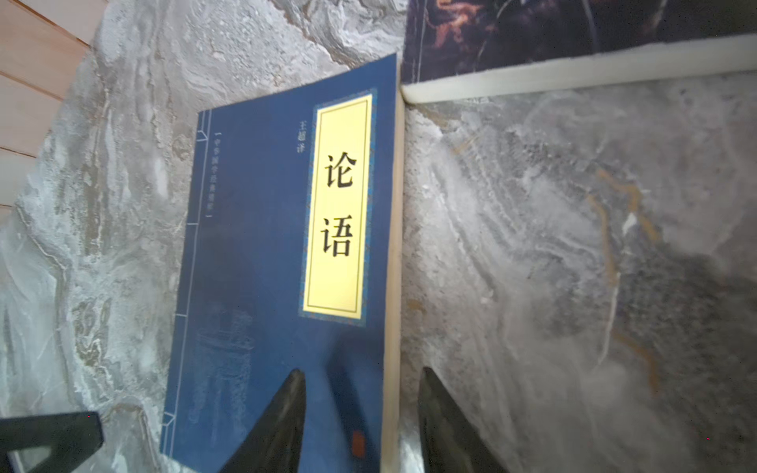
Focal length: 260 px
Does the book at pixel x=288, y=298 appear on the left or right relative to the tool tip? left
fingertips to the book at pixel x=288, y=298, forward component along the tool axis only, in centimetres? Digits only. 3.6
